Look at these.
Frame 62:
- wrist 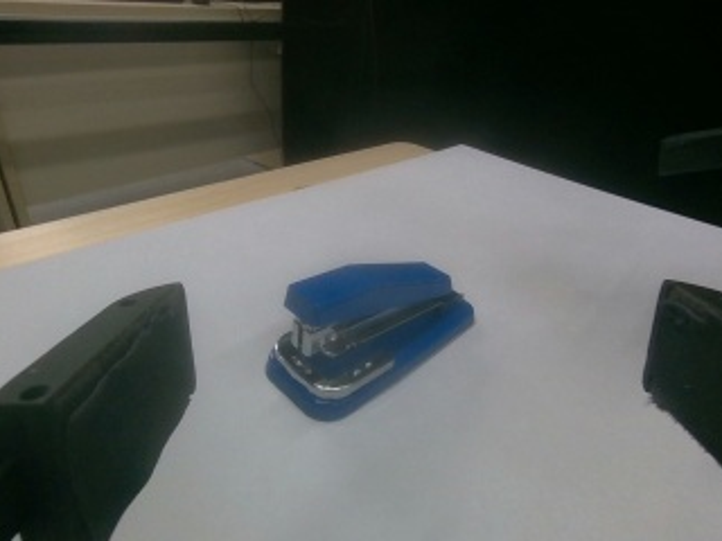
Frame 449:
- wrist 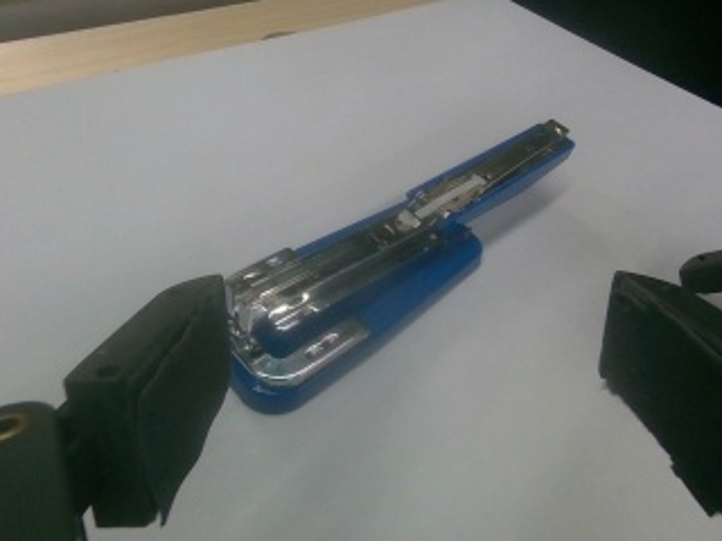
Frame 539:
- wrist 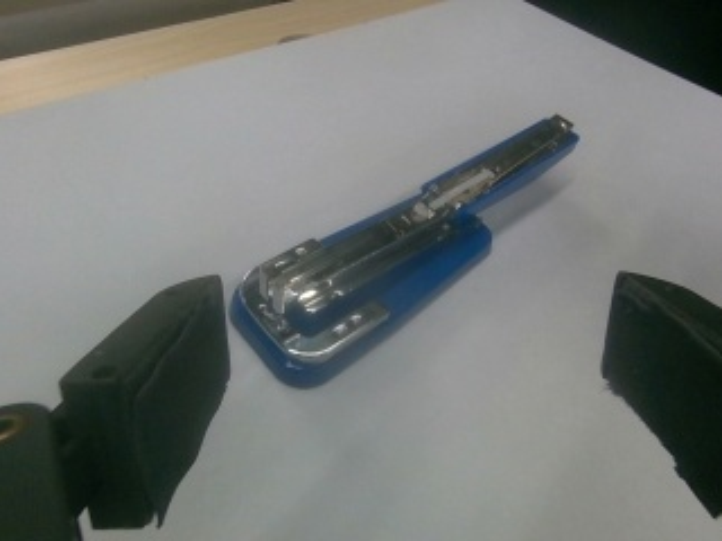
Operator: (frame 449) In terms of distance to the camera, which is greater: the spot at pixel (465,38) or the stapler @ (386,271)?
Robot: The spot at pixel (465,38) is deeper.
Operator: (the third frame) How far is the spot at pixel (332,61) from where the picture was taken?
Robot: Close to 0.38 m.
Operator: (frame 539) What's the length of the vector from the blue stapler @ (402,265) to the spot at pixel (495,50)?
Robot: Best guess: 0.30 m.
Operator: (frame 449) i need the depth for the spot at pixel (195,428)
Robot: Around 0.08 m.
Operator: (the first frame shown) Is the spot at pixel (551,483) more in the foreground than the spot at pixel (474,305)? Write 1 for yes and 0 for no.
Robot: 1
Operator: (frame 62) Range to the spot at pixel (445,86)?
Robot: The depth is 0.97 m.
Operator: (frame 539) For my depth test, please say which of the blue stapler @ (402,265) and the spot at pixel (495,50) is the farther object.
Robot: The spot at pixel (495,50) is further away.
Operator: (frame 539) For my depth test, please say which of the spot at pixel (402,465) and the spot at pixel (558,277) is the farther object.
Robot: It would be the spot at pixel (558,277).
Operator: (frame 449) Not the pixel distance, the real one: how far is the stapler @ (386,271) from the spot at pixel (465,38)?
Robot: 0.31 m or so.
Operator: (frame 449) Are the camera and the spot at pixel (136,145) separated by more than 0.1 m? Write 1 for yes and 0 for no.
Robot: 1
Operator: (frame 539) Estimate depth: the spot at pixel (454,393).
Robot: Roughly 0.21 m from the viewpoint.
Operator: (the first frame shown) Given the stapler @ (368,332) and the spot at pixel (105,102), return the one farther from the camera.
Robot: The spot at pixel (105,102) is further.
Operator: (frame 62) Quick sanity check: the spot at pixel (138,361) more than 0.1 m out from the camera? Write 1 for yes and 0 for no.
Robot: 0
